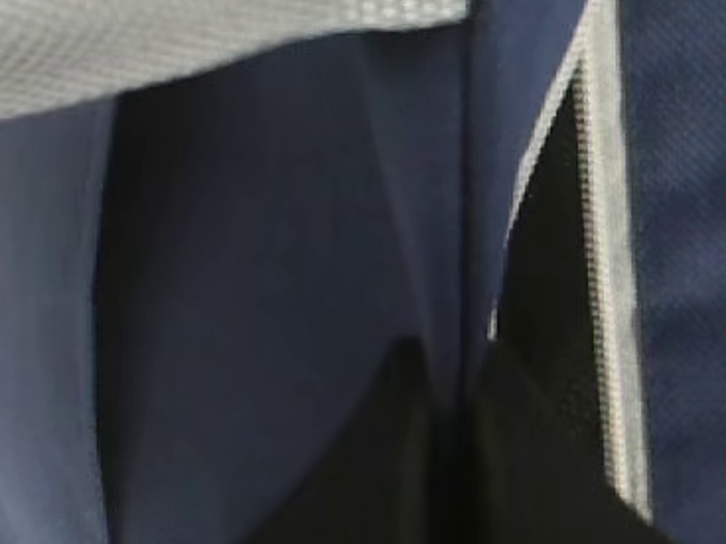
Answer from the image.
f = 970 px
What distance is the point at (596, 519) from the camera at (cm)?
7.9 cm
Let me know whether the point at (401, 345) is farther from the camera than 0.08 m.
yes
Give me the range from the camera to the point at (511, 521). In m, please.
0.079 m
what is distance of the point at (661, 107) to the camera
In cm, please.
11.5 cm
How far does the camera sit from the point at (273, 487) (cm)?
14.7 cm
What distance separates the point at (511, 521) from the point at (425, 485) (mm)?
11 mm
